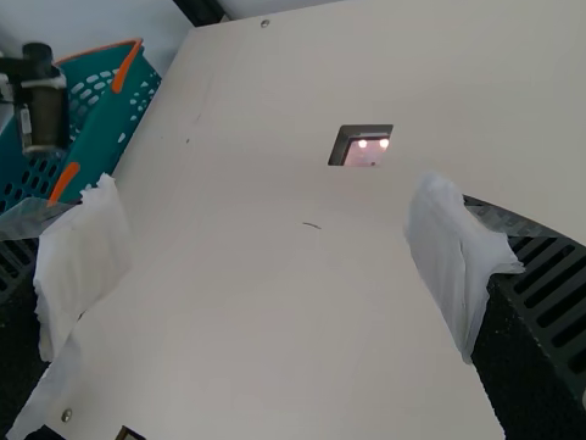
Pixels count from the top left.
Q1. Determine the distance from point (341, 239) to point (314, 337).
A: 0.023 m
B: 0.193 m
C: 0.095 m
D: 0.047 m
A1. C

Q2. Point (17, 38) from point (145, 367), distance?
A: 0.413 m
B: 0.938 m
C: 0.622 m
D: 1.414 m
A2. B

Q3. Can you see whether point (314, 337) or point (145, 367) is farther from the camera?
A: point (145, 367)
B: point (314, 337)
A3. A

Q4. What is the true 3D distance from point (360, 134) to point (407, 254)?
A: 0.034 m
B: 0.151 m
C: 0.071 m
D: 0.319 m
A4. B

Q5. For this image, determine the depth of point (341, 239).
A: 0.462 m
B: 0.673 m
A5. A

